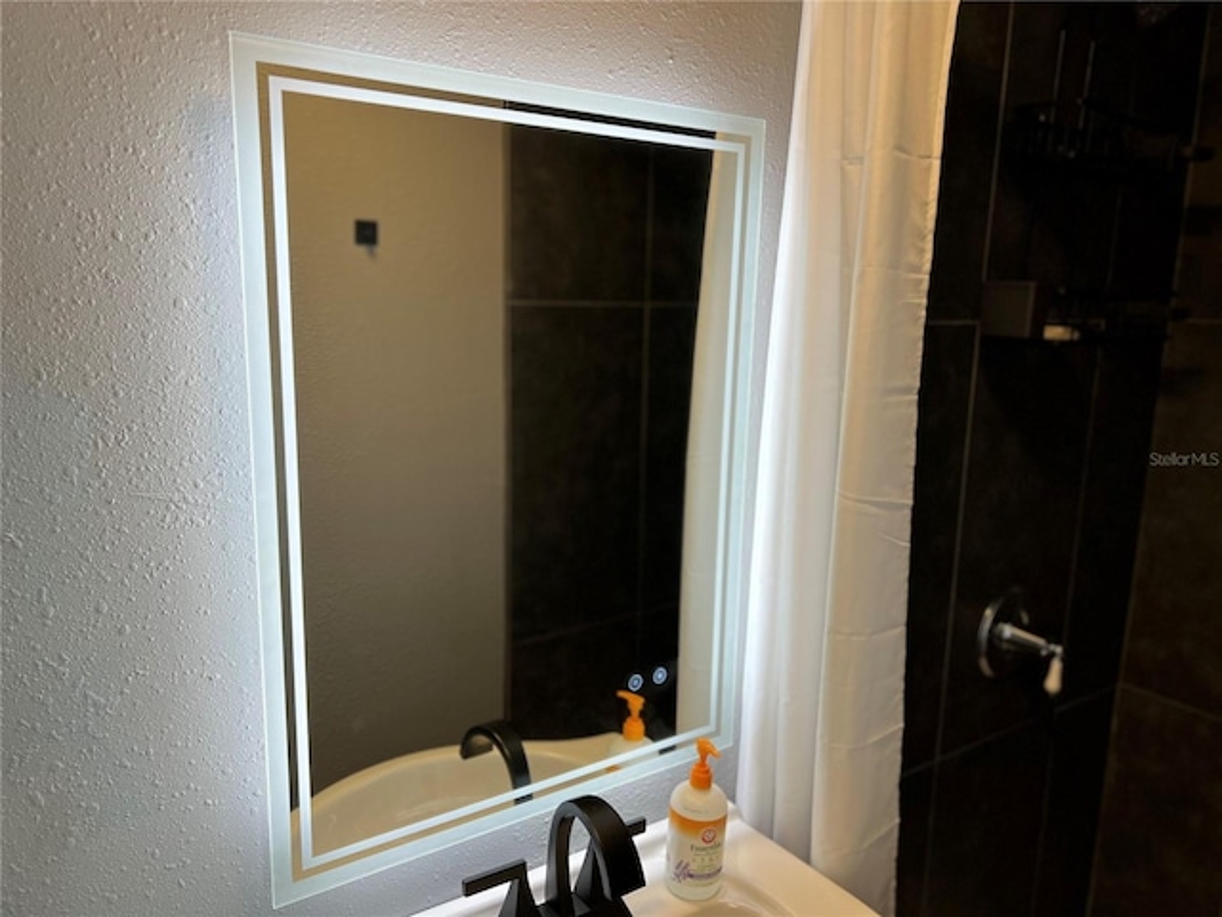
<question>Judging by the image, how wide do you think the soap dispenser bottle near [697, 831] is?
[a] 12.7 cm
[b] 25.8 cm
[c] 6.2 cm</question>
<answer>[c] 6.2 cm</answer>
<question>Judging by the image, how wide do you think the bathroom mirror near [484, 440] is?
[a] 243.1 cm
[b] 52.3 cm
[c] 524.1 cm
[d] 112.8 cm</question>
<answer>[b] 52.3 cm</answer>
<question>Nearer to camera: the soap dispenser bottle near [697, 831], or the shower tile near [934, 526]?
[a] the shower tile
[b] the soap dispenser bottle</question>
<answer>[b] the soap dispenser bottle</answer>
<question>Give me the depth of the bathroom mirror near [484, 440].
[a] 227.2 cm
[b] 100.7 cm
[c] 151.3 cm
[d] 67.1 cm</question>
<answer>[c] 151.3 cm</answer>
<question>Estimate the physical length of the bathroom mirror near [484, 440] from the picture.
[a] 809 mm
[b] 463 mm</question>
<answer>[a] 809 mm</answer>
